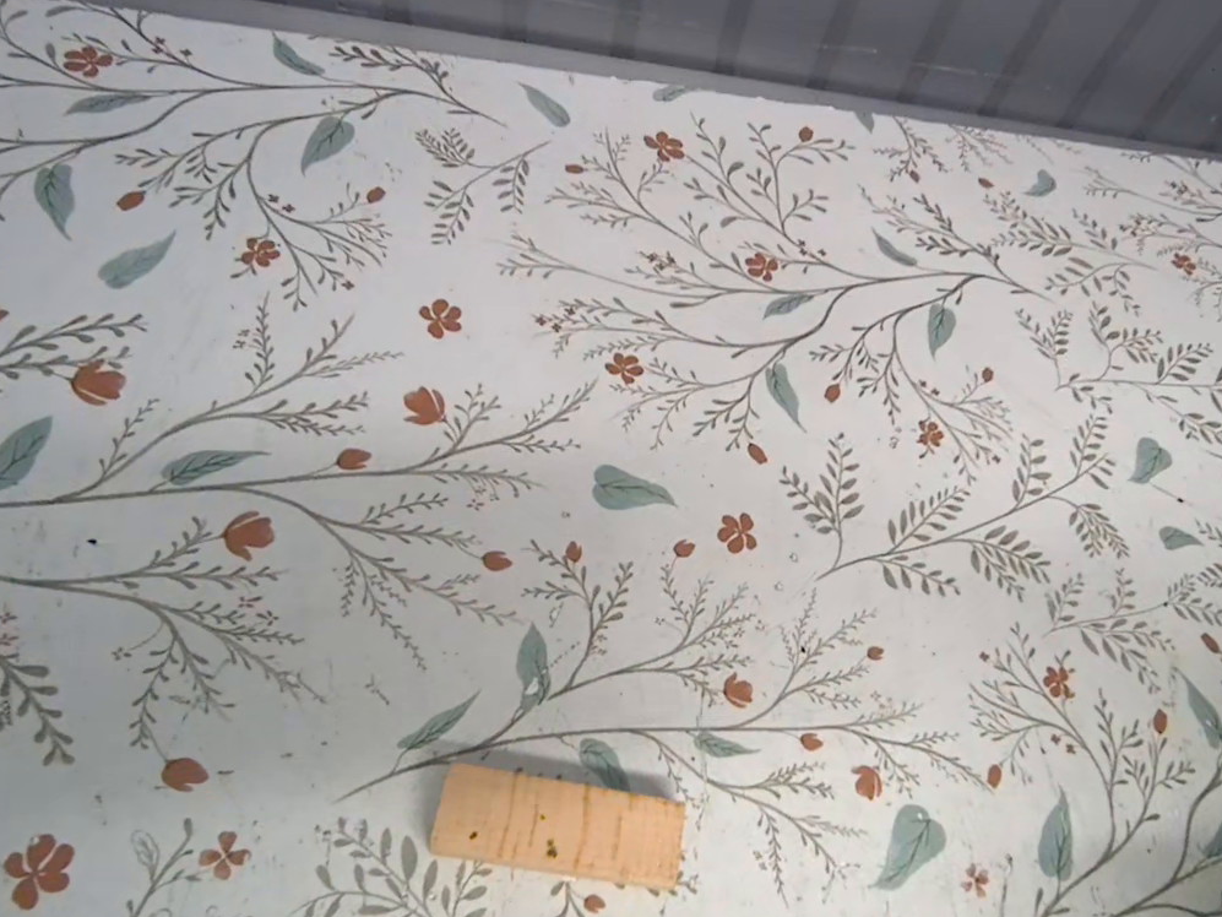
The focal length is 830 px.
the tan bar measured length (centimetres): 7.5
